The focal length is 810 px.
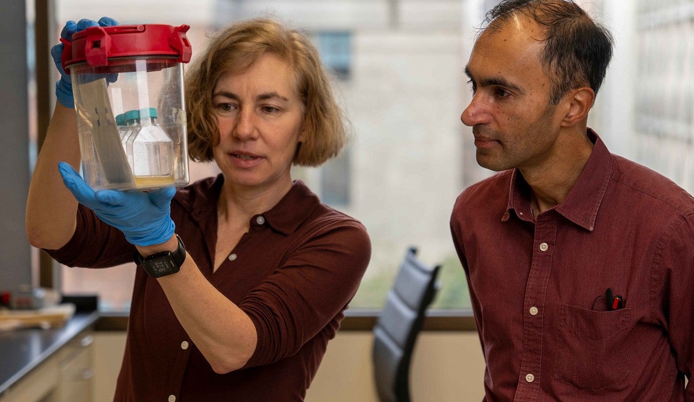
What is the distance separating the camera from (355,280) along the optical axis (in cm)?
138

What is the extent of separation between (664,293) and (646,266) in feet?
0.17

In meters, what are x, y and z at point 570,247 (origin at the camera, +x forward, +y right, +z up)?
(1.29, 0.36, -0.07)

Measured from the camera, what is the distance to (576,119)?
129 centimetres

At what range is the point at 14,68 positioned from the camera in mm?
2776

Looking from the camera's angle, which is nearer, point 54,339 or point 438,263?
point 54,339

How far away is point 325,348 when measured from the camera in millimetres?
1452

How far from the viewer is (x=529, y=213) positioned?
1345 mm

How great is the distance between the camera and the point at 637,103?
9.72 feet

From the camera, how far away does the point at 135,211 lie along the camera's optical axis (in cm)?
101

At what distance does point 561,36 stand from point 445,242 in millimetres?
1802

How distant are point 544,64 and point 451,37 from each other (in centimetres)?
176

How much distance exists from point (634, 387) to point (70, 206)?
92 cm

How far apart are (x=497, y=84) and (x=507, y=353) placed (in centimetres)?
43

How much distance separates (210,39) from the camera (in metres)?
1.48

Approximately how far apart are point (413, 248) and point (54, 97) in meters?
1.37

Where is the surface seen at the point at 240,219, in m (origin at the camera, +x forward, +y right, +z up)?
(1.45, -0.19, -0.03)

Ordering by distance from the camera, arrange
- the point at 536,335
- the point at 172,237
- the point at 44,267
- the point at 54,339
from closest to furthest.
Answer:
the point at 172,237 < the point at 536,335 < the point at 54,339 < the point at 44,267

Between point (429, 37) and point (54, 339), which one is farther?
point (429, 37)

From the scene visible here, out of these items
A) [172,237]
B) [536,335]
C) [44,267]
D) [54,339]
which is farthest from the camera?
[44,267]

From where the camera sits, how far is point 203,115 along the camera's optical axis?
1.39 meters

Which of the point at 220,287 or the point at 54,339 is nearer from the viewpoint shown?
the point at 220,287

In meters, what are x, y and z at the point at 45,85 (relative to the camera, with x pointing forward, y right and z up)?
(2.83, -1.05, 0.40)
